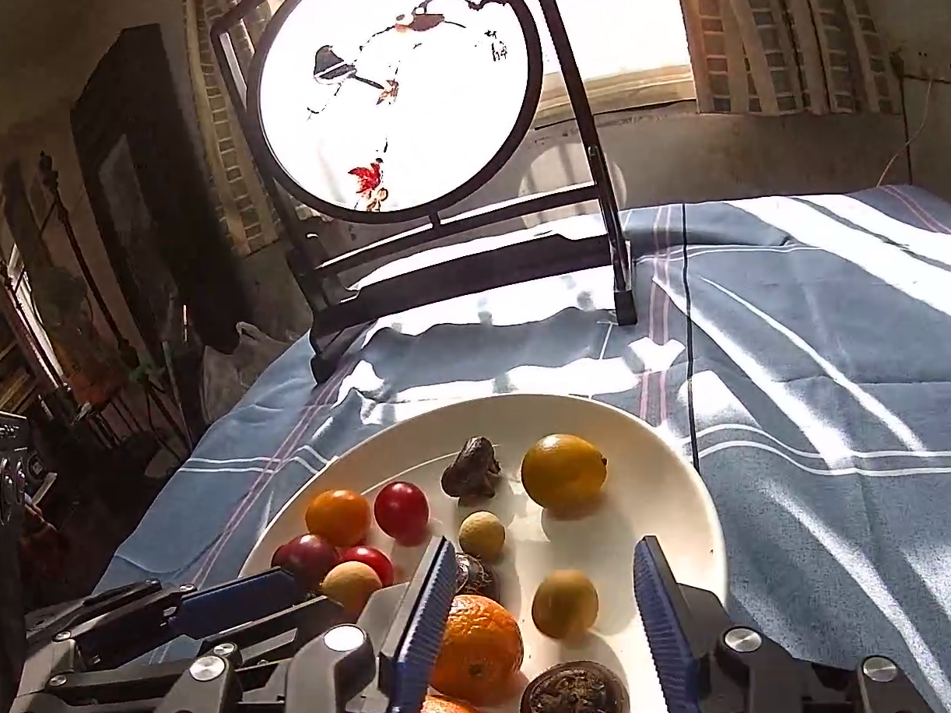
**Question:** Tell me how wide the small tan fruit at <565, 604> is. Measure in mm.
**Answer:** 27 mm.

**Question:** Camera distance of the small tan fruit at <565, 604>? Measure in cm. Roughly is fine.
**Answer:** 18 cm.

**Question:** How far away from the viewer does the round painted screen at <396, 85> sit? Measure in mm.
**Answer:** 352 mm.

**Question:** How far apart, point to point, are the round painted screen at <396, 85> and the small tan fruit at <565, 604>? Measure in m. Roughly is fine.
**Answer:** 0.45 m.

